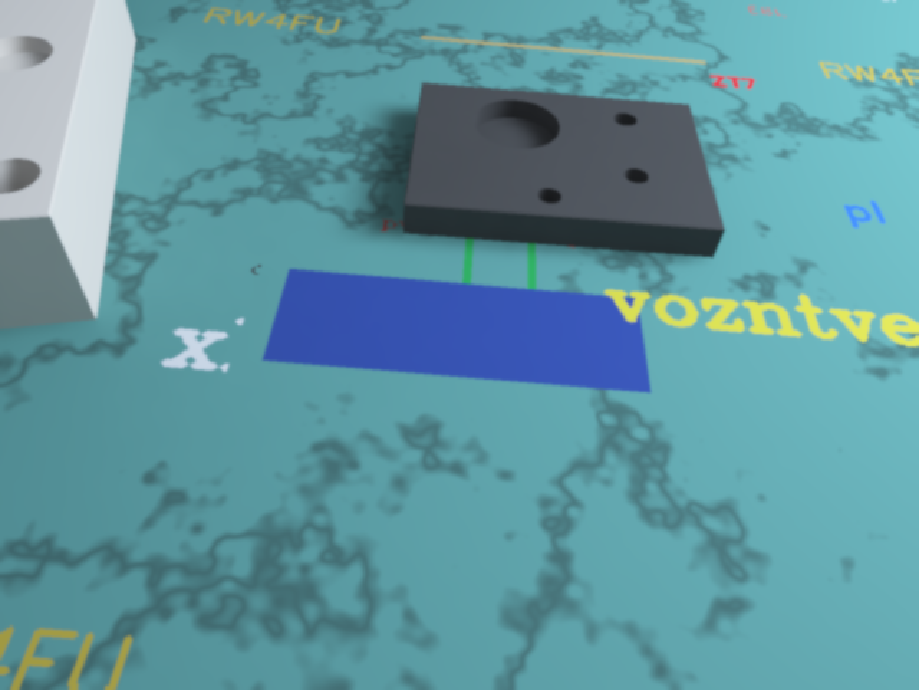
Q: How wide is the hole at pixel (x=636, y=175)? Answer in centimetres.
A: 1.0
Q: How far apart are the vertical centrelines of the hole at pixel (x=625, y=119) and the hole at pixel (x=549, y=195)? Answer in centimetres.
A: 7.0
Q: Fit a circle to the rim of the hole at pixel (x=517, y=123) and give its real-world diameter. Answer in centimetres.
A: 3.8
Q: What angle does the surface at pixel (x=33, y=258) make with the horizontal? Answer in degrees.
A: 90
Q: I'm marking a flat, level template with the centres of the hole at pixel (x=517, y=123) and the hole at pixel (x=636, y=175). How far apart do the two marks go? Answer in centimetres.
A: 5.8
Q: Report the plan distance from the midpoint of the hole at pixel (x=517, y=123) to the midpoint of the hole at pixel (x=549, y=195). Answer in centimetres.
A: 5.1
